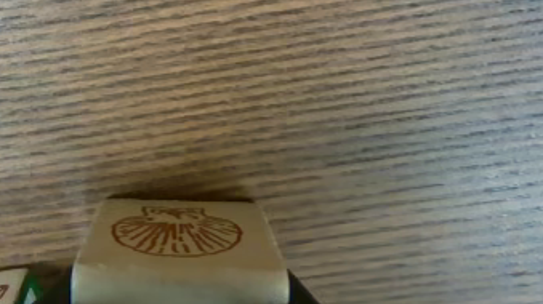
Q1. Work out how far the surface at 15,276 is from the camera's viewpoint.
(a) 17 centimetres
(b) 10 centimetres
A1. b

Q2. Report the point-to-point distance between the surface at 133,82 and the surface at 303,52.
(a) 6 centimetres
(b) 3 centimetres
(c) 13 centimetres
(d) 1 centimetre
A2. b

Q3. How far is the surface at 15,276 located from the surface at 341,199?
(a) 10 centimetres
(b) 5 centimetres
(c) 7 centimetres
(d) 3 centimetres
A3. c

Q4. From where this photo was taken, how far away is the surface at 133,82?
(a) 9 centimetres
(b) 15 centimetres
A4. a

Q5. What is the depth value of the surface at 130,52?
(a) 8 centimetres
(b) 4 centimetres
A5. a

